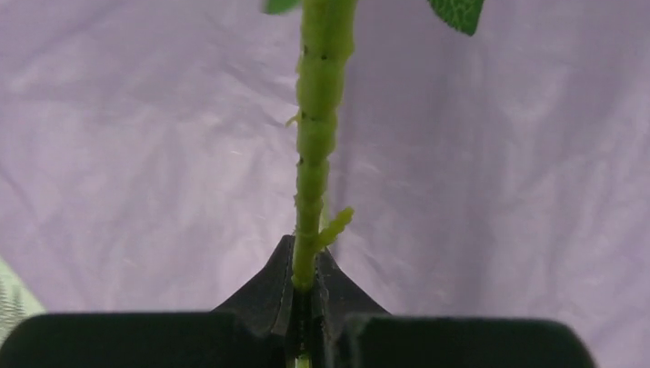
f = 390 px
[INFO] line length the spot at pixel (x=176, y=148) to the paper at (x=98, y=154): 64 mm.
[INFO] the spot at pixel (x=548, y=94) → the spot at pixel (x=140, y=7) length: 260 mm.
[INFO] proximity winner the spot at pixel (x=598, y=104) vs the paper at (x=98, y=154): The spot at pixel (x=598, y=104).
